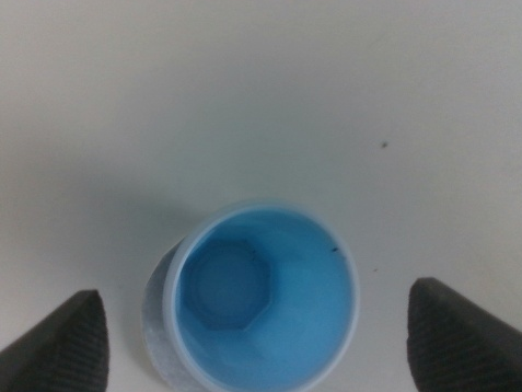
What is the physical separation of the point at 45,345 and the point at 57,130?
0.179 meters

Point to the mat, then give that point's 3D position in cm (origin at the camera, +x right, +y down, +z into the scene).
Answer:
(256, 119), at (-0.2, -4.2, 27.0)

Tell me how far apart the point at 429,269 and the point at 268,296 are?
9.6cm

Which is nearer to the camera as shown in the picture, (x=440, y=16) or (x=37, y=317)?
(x=37, y=317)

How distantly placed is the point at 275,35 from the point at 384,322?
169mm

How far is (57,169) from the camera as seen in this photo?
243mm

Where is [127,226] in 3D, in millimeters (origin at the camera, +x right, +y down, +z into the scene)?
(-67, 15, 248)

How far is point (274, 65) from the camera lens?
0.904 feet

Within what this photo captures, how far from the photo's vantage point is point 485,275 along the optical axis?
287mm

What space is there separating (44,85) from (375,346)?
217 millimetres

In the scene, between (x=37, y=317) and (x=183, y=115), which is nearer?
(x=37, y=317)

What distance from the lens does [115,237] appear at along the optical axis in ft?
0.808

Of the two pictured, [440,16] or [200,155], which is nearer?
[200,155]

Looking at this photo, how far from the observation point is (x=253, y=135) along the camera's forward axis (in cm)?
26.9

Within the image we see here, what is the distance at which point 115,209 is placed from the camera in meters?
0.248

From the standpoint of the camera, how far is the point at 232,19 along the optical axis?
27.2 centimetres

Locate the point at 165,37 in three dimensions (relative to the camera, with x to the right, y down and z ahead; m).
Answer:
(-0.050, -0.084, 0.263)

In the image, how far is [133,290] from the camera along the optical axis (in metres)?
0.244
